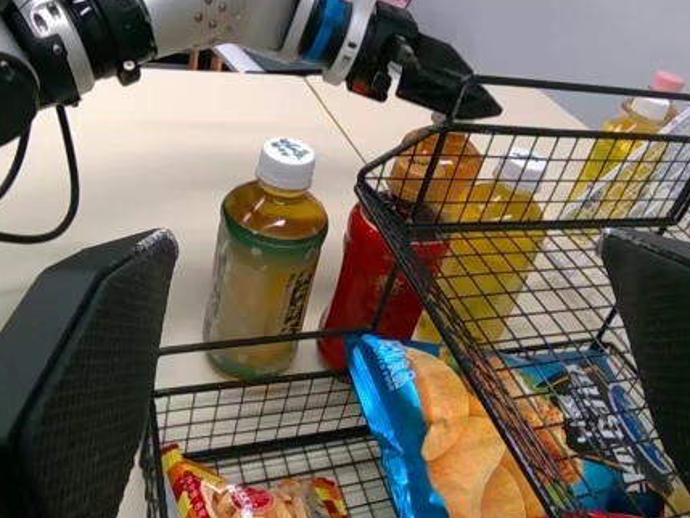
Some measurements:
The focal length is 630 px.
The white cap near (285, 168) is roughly 3 centimetres across.
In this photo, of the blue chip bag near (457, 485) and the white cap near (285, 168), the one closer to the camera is the blue chip bag.
